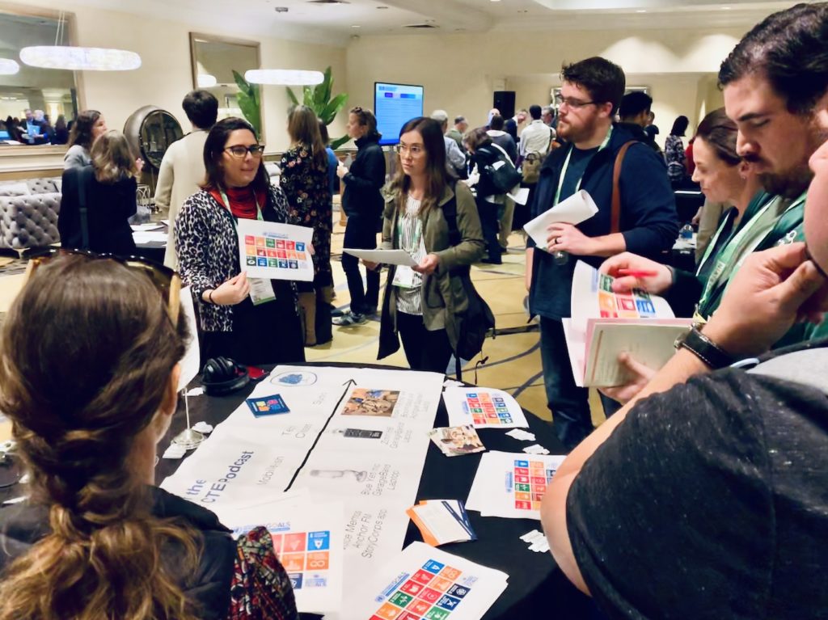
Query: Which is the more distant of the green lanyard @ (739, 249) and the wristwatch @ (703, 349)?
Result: My answer is the green lanyard.
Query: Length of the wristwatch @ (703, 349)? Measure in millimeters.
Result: Approximately 61 mm.
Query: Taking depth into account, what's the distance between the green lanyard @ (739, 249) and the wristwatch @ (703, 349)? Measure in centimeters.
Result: My estimate is 41.6 cm.
